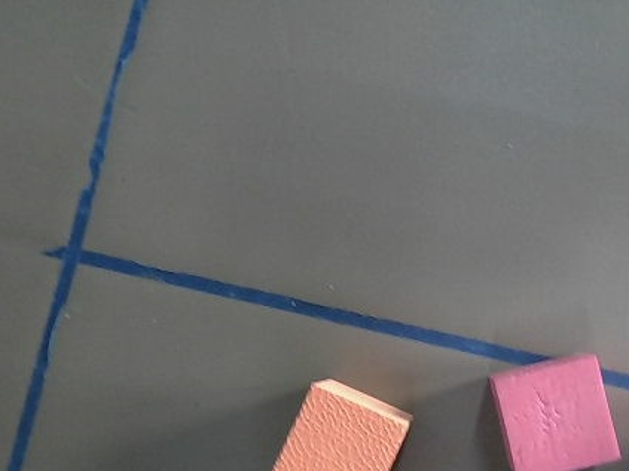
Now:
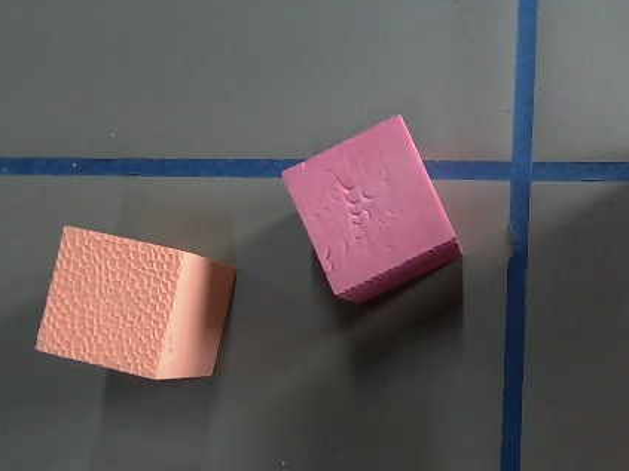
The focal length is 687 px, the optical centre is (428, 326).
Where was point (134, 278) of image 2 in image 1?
[362, 438]
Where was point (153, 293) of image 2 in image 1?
[375, 453]
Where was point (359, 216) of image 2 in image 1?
[548, 426]
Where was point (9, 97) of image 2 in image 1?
[246, 232]
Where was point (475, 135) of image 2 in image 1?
[626, 353]
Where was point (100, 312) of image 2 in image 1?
[329, 459]
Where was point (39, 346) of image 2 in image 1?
out of view
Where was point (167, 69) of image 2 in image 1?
[386, 241]
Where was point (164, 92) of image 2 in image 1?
[380, 260]
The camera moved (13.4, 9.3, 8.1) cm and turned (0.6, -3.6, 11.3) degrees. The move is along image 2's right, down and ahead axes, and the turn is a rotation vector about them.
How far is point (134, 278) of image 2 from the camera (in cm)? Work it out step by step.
Same point in image 1: (362, 438)
Lens distortion: small
Without the rotation = (362, 438) rotated by (-0.6, 3.6, -11.3) degrees = (429, 452)
Shift in x = 429 - 134 = 295 px
Pixels from centre = 429 - 428 = 1 px
Depth = (focal length × move right - pixels from centre × move ahead) / shift = (687 × 13.4 - 1 × 8.1) / 295 = (9205.8 - 8.1) / 295 = 9197.7 / 295 = 31.2 cm
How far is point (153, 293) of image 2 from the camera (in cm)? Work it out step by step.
Same point in image 1: (375, 453)
Lens distortion: small
Without the rotation = (375, 453) rotated by (-0.6, 3.6, -11.3) degrees = (445, 464)
Shift in x = 445 - 153 = 292 px
Pixels from centre = 445 - 428 = 17 px
Depth = (focal length × move right - pixels from centre × move ahead) / shift = (687 × 13.4 - 17 × 8.1) / 292 = (9205.8 - 137.7) / 292 = 9068.1 / 292 = 31.1 cm
